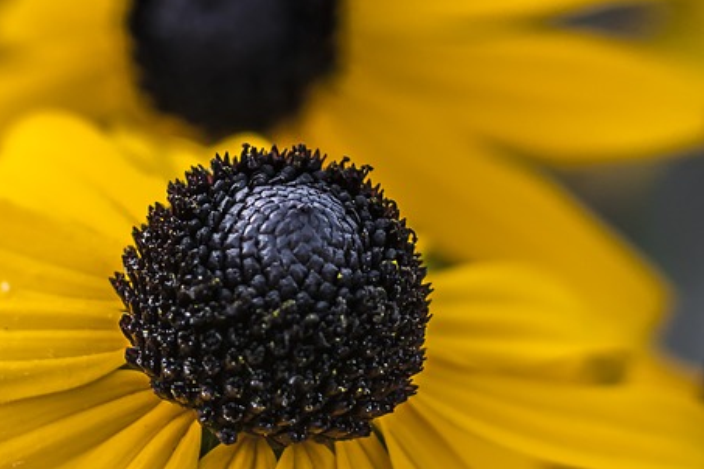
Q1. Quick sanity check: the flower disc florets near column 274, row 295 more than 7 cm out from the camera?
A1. Yes

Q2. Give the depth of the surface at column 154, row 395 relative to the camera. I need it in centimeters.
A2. 18.3 cm

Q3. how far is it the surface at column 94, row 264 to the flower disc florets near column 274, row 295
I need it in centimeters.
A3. 1.3 cm

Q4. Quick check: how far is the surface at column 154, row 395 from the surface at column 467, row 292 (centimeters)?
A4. 2.2 cm

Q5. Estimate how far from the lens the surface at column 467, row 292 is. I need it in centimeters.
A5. 19.5 cm

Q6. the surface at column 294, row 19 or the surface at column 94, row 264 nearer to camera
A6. The surface at column 94, row 264

